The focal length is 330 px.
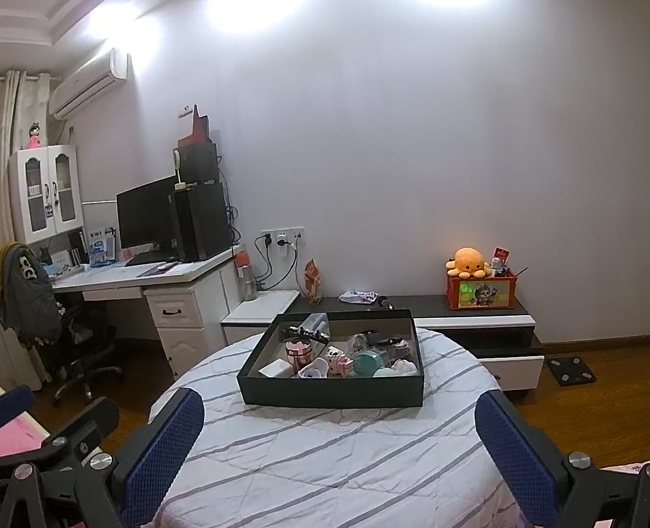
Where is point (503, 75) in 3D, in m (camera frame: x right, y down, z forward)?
(0.900, -1.012, 1.293)

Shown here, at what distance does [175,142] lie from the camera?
1753 mm

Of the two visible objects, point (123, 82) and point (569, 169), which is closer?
point (569, 169)

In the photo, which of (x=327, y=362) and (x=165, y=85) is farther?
(x=165, y=85)

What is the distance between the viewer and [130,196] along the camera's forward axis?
1.717 m

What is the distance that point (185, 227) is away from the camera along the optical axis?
4.878 ft

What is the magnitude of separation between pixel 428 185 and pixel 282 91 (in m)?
0.909

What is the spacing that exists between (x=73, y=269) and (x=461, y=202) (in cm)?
264.5

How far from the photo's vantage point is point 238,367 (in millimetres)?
583

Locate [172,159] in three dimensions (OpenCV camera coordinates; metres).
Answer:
(-0.937, -0.666, 1.786)

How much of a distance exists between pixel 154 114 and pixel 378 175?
1473 millimetres

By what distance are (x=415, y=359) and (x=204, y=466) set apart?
36.9cm

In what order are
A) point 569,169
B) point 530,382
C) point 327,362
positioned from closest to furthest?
point 327,362, point 530,382, point 569,169

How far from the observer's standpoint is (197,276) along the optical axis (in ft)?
4.533

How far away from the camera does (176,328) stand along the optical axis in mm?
1406

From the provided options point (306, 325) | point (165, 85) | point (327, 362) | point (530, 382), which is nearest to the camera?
point (327, 362)

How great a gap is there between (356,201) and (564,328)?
4.702ft

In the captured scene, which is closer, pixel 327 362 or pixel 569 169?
pixel 327 362

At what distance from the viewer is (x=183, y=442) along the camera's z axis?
0.090 metres

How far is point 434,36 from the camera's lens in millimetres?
1319

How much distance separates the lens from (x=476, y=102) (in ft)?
4.498

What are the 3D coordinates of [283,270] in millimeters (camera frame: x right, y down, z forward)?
(-228, 32, 1797)

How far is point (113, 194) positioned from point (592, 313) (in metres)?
3.271
